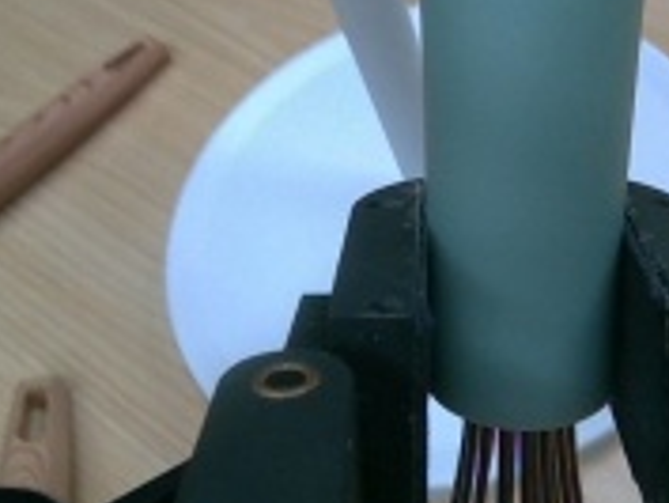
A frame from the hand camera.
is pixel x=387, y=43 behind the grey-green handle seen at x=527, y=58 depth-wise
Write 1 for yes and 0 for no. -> 1
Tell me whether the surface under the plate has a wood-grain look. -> Yes, it does.
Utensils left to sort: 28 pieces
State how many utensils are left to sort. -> 28 pieces
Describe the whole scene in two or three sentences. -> A dark gripper holds a grey-green cylinder with thin, dark metallic wires coming out of its lower end. Behind it is a round white plate on a light wood-grain surface. Two brown, wooden-looking handles with slots in their ends lie to the left.
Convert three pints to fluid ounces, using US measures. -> 48 US fluid ounces
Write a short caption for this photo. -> Gripper holding a green cylinder over a white plate
